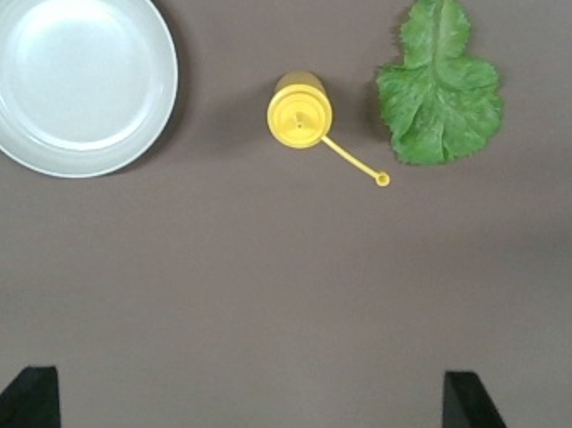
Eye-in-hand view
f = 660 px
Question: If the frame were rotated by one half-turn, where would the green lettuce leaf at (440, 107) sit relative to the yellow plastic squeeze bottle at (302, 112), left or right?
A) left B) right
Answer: A

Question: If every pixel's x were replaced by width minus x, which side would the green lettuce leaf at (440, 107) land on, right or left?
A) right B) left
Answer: B

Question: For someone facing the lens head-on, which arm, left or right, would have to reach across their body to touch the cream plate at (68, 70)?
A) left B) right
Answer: A

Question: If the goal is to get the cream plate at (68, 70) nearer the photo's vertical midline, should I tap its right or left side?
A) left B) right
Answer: A

